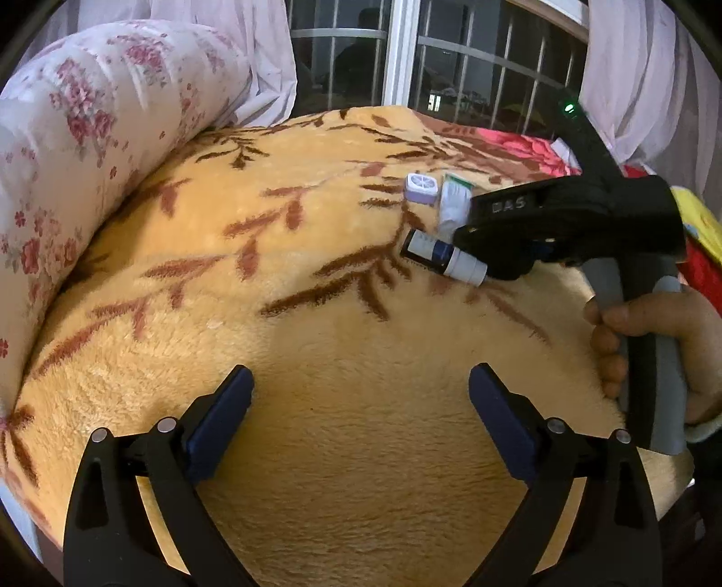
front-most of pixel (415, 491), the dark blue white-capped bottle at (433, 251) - Pixel (415, 491)
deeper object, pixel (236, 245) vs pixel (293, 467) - Pixel (236, 245)
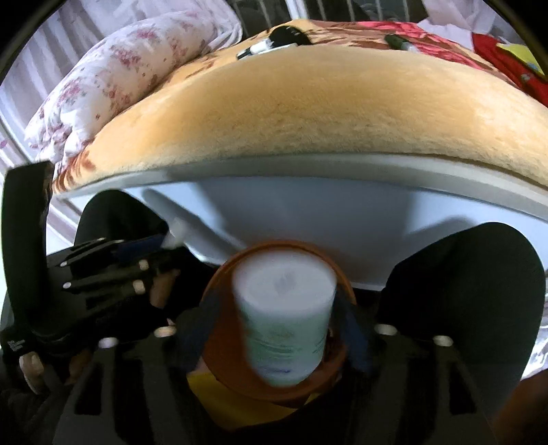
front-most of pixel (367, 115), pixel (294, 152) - Pixel (367, 115)
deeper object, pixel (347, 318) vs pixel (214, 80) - Pixel (214, 80)
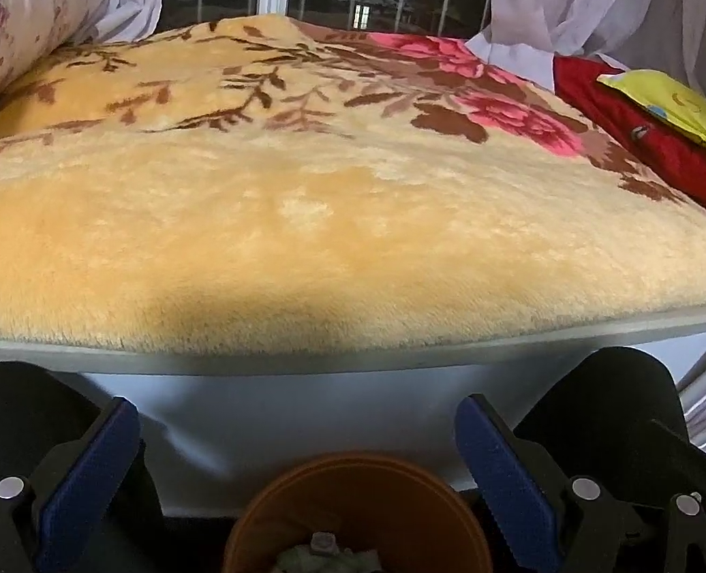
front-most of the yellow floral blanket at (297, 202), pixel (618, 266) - The yellow floral blanket at (297, 202)
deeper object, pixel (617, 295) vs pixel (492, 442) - Pixel (617, 295)
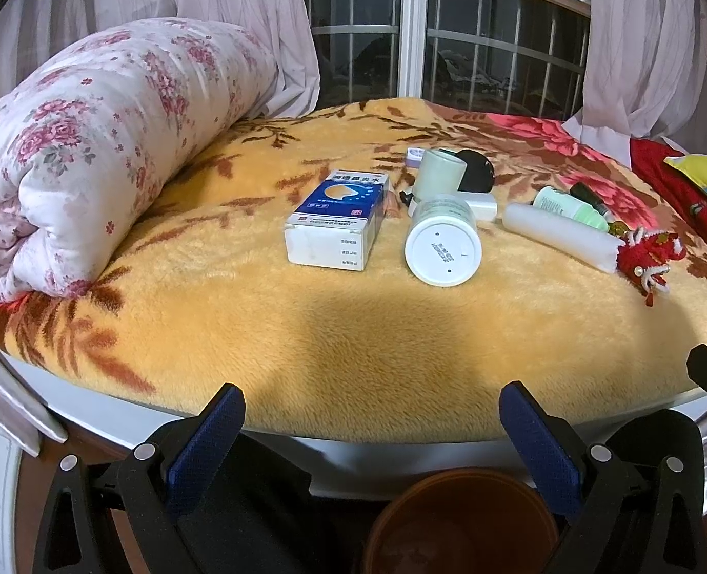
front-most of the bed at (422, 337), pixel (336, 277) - The bed at (422, 337)
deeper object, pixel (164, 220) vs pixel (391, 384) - Pixel (164, 220)
